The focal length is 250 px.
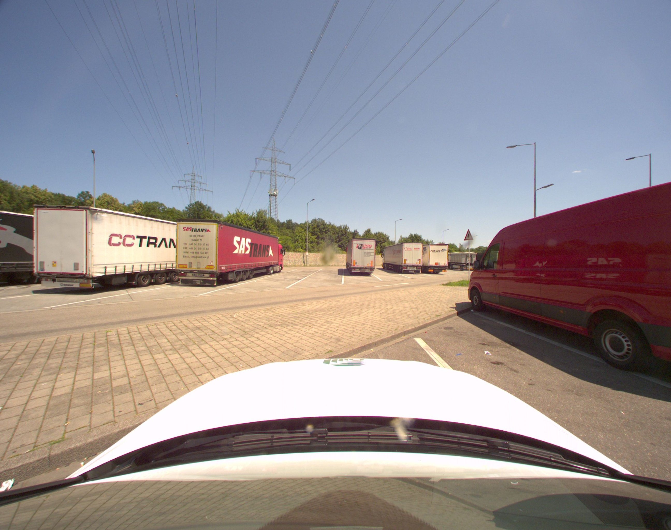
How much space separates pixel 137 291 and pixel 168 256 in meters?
4.16

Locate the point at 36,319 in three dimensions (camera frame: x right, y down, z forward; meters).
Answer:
(-8.33, 1.53, 6.89)

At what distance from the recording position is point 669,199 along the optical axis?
3083 mm

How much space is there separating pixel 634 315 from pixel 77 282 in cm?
1833

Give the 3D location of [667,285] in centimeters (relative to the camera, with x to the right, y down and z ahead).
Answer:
(393, 27, 302)

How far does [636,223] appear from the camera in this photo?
342 cm

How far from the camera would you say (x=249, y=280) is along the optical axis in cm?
1953

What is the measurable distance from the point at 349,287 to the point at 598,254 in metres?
12.7

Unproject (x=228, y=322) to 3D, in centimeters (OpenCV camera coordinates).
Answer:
(-258, 136, 583)

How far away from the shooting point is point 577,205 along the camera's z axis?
4.41 metres

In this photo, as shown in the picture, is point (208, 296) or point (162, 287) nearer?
point (208, 296)

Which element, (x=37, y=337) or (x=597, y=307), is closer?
(x=597, y=307)

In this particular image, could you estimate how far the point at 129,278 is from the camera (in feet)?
45.9

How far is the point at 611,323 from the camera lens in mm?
3669

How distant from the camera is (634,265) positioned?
11.2 ft

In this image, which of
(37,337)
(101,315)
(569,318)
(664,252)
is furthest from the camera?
(101,315)

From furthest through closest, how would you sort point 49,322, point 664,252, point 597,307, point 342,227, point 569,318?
point 342,227, point 49,322, point 569,318, point 597,307, point 664,252

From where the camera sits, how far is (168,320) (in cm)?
595

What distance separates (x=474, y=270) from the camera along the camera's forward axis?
7940 millimetres

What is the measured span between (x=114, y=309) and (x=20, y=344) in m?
4.97

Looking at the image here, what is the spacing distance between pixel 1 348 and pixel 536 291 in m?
9.60

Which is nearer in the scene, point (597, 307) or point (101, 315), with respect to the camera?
point (597, 307)

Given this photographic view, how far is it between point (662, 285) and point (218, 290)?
1534 centimetres
